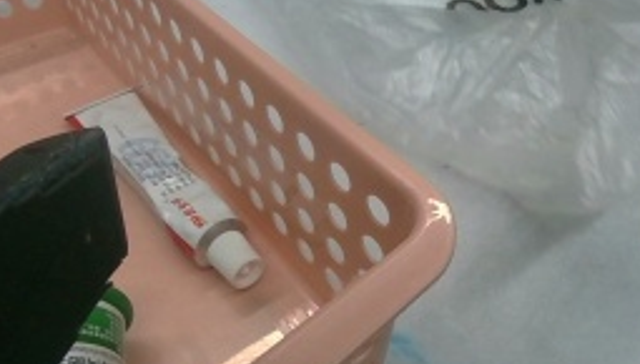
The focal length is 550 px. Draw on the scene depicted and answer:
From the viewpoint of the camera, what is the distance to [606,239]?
8.37 inches

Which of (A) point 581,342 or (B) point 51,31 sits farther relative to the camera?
(B) point 51,31

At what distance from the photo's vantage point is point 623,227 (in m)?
0.217

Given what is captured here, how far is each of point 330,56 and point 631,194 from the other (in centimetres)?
16.5

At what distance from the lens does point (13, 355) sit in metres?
0.065

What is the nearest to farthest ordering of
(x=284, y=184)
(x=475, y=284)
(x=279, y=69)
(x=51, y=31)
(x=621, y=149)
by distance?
(x=279, y=69)
(x=284, y=184)
(x=475, y=284)
(x=621, y=149)
(x=51, y=31)

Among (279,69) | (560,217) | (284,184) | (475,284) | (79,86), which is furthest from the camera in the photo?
(79,86)

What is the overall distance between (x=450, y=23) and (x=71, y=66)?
0.692 feet

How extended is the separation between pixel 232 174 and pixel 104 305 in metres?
0.067

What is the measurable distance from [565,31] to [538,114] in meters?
0.084

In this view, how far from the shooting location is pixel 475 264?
0.207 metres

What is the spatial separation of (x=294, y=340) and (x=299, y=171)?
71mm

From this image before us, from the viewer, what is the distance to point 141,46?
9.14 inches

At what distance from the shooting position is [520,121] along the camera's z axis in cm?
26.1

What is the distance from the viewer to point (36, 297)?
6.9 centimetres

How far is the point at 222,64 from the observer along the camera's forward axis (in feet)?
0.587

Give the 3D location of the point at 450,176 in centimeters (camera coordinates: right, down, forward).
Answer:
(5.8, -0.2, 23.9)

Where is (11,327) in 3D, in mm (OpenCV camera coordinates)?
(-35, 17, 65)

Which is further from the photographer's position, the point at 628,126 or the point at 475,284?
the point at 628,126

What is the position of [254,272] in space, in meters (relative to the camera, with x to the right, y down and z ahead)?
(-0.023, 0.032, 0.194)

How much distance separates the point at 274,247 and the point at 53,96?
14.7cm

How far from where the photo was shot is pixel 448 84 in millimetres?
281

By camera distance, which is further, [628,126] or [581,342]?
[628,126]
